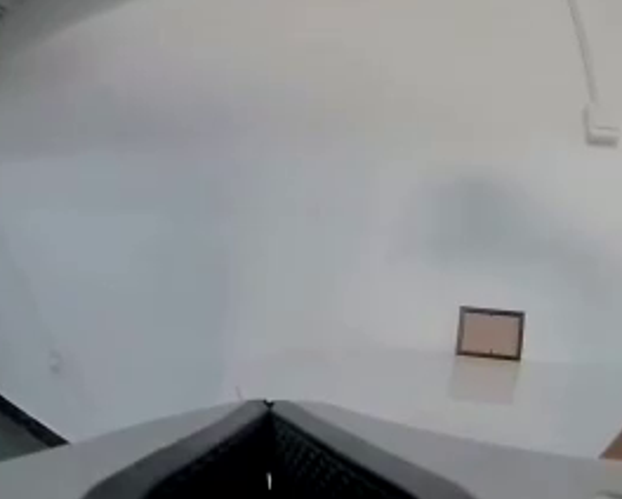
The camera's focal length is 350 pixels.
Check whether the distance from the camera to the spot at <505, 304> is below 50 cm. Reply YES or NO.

NO

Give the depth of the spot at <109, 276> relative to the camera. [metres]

1.177

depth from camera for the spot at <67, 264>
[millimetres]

1259

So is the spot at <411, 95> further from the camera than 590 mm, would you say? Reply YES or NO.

YES

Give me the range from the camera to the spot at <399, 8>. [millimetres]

972

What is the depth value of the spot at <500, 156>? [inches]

33.6

